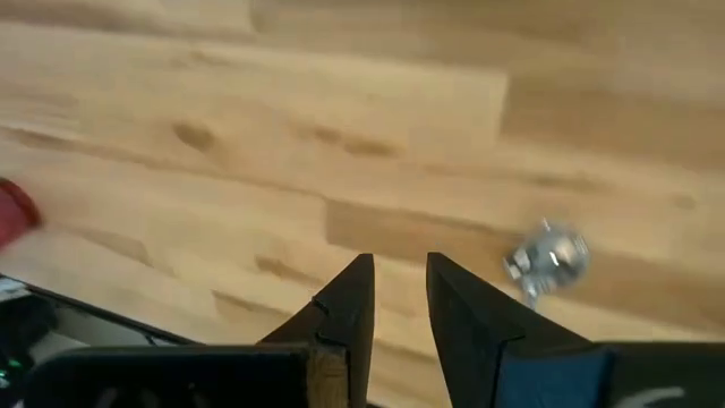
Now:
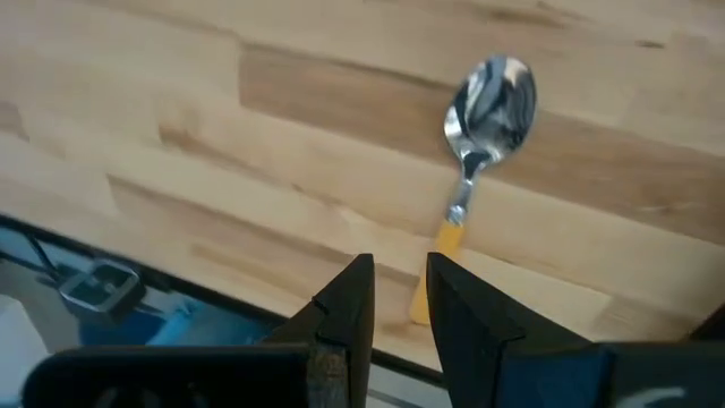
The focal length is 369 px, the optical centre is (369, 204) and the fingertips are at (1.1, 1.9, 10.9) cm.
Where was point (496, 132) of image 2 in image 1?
[554, 270]
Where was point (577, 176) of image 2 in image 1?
[632, 295]
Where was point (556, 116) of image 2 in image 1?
[608, 254]
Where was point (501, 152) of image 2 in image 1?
[559, 283]
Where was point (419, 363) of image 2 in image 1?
out of view
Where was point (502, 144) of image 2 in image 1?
[560, 278]
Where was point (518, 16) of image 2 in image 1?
[561, 182]
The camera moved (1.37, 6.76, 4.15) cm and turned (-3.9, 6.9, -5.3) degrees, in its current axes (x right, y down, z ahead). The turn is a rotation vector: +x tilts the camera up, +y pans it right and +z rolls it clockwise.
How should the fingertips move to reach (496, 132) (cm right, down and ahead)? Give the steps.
In image 1: (554, 270)
Lens distortion: small
Without the rotation = (554, 270) rotated by (3.9, -6.9, 5.3) degrees = (495, 256)
Parallax in y = 256 − 132 = 124 px
Pixels from centre = 256 − 204 = 52 px
Depth = (focal length × move down − pixels from centre × move ahead) ÷ parallax = (369 × 6.76 − 52 × 4.15) ÷ 124 = (2494.44 − 215.8) ÷ 124 = 2278.64 ÷ 124 = 18.4 cm
Right of the camera = (x − centre x) × depth ÷ focal length = (496 − 369) × 18.4 ÷ 369 = 6.3 cm
Down from the camera = (y − centre y) × depth ÷ focal length = (132 − 204) × 18.4 ÷ 369 = -3.6 cm
From the fingertips = (right, down, depth) − fingertips = (6.3, -3.6, 18.4) − (1.1, 1.9, 10.9) = (5.2, -5.5, 7.5) cm
If I closed now, would that point be between the fingertips? no
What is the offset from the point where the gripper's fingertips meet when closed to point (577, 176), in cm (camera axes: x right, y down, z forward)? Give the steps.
In image 1: (632, 295)
Lens distortion: small
Without the rotation = (632, 295) rotated by (3.9, -6.9, 5.3) degrees = (559, 283)
Parallax in y = 283 − 176 = 107 px
Pixels from centre = 283 − 204 = 79 px
Depth = (focal length × move down − pixels from centre × move ahead) ÷ parallax = (369 × 6.76 − 79 × 4.15) ÷ 107 = (2494.44 − 327.85) ÷ 107 = 2166.59 ÷ 107 = 20.2 cm
Right of the camera = (x − centre x) × depth ÷ focal length = (577 − 369) × 20.2 ÷ 369 = 11.4 cm
Down from the camera = (y − centre y) × depth ÷ focal length = (176 − 204) × 20.2 ÷ 369 = -1.5 cm
From the fingertips = (right, down, depth) − fingertips = (11.4, -1.5, 20.2) − (1.1, 1.9, 10.9) = (10.3, -3.4, 9.3) cm
If I closed now, would that point be between the fingertips? no
